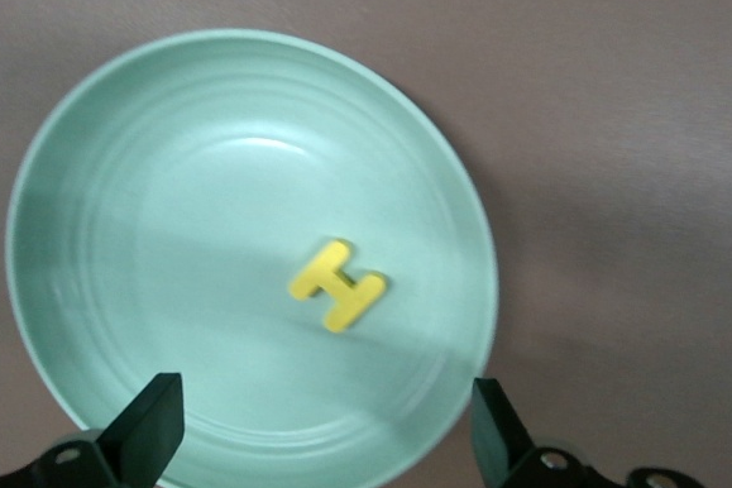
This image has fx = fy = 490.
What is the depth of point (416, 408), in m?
0.204
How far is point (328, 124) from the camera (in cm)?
20.0
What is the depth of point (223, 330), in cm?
22.3
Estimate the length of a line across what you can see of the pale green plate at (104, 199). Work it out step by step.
Real size ≈ 19.7 cm
Opposite edges: (48, 119), (457, 417)
Size in pixels = √((457 − 48)² + (417 − 119)²) = 506 px
